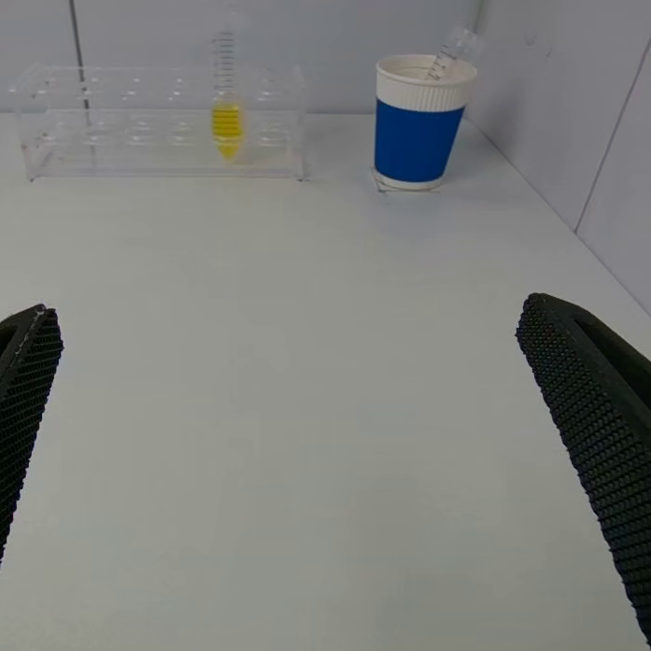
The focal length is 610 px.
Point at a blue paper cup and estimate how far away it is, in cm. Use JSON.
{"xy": [418, 104], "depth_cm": 45.4}
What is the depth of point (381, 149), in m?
0.498
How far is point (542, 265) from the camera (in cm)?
41.5
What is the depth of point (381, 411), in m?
0.305
